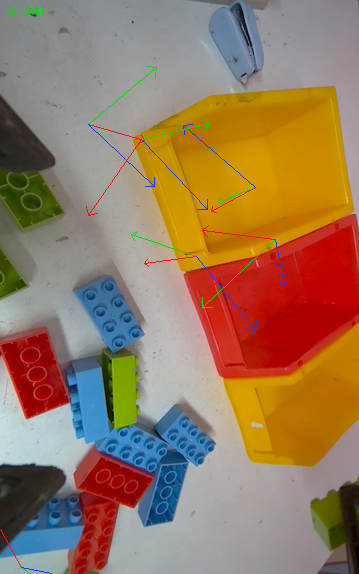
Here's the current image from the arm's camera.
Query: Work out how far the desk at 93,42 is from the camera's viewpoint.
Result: I'd estimate 23 cm.
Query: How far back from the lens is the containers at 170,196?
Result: 23 cm.
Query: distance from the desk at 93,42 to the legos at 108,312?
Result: It comes to 23 cm.
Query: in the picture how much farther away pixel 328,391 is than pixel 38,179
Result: 14 cm behind.
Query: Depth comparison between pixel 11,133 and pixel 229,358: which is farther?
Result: It's pixel 229,358.
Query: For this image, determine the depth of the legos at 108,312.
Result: Around 23 cm.
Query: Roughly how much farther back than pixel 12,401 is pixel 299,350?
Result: I'd say 4 cm.
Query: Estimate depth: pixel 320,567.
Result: Roughly 44 cm.
